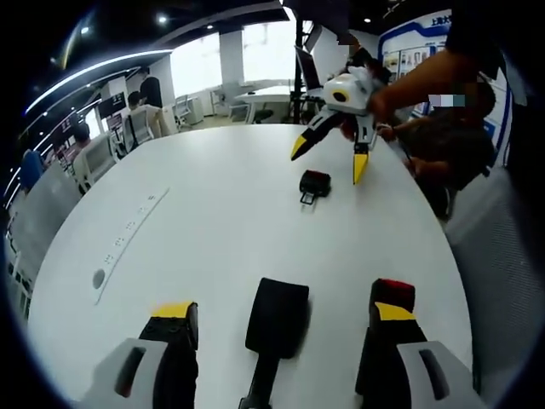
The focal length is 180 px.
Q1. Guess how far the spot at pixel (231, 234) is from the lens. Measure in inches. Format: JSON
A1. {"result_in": 9.7}

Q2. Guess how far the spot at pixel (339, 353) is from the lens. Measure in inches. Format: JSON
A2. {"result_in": 5.3}

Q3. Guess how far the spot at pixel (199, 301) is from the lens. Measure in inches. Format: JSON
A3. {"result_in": 6.9}

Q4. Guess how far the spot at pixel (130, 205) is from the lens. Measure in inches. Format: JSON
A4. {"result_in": 12.2}

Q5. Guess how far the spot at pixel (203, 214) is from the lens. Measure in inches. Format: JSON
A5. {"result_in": 11.0}

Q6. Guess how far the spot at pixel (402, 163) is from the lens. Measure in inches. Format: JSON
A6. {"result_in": 15.9}

